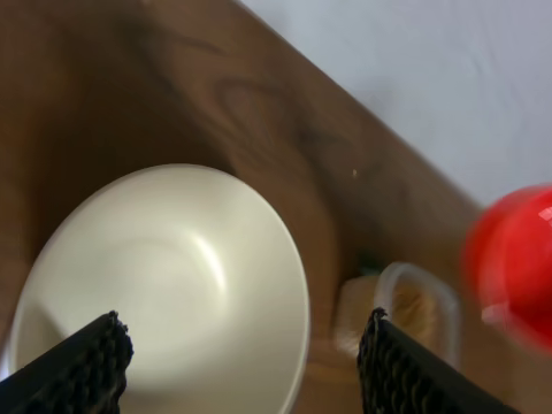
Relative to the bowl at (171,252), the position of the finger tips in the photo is lower.
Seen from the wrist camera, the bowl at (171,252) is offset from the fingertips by 51 mm left.
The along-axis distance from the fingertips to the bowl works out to 142 mm.
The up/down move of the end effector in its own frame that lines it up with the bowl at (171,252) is 66 mm down.
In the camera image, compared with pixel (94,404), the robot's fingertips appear higher.
